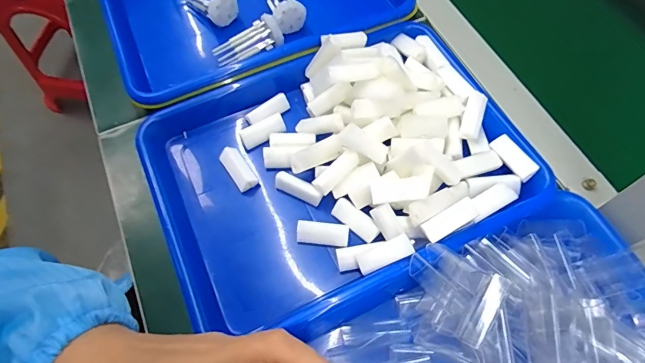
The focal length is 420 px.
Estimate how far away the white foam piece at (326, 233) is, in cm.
36.9
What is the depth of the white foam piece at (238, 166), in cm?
40.9
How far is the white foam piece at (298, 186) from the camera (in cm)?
39.1
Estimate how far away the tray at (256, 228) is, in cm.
38.9
